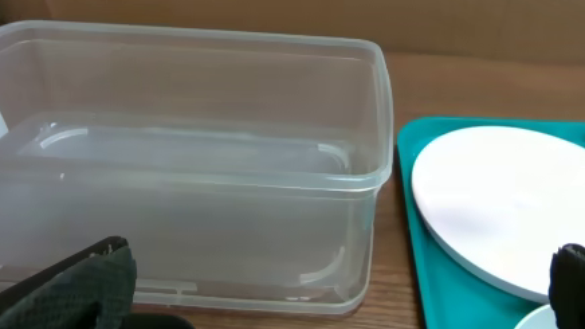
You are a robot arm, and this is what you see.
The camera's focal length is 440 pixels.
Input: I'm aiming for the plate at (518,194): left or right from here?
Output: right
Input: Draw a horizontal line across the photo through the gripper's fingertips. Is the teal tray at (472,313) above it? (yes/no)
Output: no
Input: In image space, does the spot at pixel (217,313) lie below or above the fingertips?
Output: below
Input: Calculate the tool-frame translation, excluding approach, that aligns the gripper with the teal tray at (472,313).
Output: 80mm to the right, then 160mm down
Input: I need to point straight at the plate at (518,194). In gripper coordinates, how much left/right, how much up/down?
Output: 143mm to the right, then 149mm down
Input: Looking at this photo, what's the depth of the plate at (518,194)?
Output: 358mm
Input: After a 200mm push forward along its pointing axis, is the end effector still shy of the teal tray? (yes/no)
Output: no
